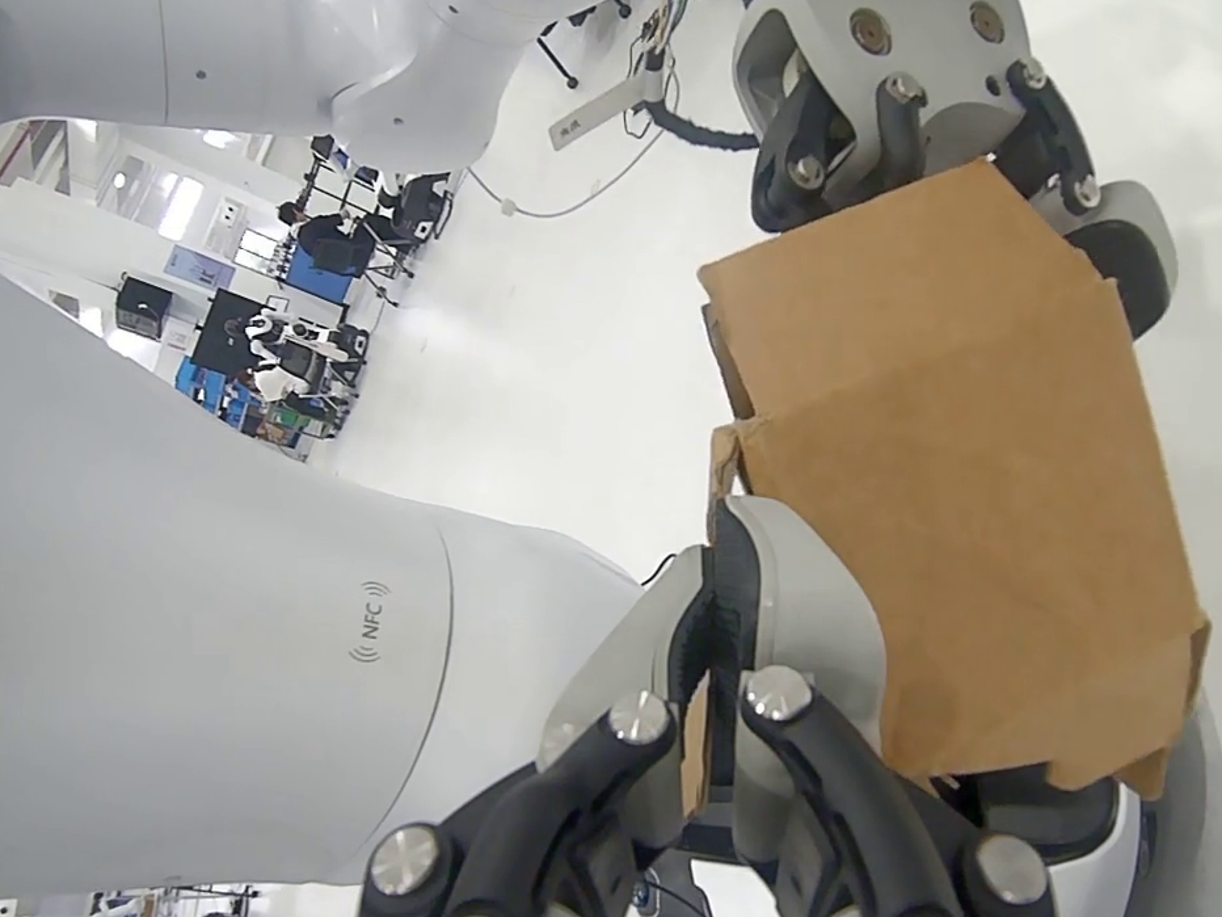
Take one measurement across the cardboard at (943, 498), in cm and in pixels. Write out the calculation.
Real span ≈ 12.4 cm
Endpoints: (864, 205), (1016, 764)
Span in the image = √((1016 - 864)² + (764 - 205)²) = 579 px
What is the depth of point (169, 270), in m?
4.522
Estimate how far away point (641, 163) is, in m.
2.357
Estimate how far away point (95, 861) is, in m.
0.216
